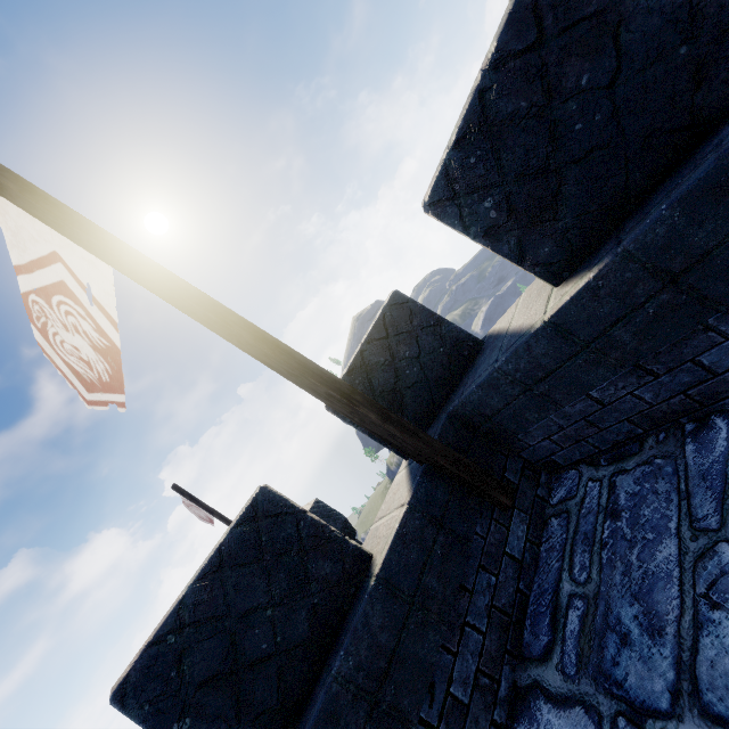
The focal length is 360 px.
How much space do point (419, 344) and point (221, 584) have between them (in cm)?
240

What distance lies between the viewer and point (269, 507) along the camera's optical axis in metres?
2.63

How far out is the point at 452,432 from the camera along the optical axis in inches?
120

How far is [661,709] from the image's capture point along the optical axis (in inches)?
57.6

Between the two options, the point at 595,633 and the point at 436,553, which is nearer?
the point at 595,633

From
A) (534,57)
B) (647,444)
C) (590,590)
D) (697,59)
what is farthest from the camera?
(647,444)

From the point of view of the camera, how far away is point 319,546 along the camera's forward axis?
2.59 metres

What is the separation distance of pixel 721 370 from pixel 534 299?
107cm

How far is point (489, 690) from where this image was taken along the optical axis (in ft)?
7.11

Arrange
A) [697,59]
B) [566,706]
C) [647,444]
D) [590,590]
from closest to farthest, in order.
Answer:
1. [697,59]
2. [566,706]
3. [590,590]
4. [647,444]

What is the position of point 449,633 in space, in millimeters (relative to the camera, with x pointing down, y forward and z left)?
(1679, 2271, -529)

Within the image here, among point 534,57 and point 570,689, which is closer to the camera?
point 534,57

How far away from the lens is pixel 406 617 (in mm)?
2248

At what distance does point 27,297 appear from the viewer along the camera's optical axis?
4090 millimetres

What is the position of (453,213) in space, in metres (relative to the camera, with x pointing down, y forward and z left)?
(-0.92, 2.21, -0.54)

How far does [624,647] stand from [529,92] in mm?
2631

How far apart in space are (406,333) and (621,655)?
2.52m

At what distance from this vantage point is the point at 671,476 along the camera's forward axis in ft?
6.63

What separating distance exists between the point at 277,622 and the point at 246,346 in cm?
192

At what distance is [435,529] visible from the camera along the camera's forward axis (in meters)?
2.58

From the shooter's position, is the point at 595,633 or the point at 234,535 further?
the point at 234,535

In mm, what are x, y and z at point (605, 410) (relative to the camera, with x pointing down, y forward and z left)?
(298, 2352, -1554)

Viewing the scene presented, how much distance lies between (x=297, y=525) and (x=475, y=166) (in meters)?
2.56
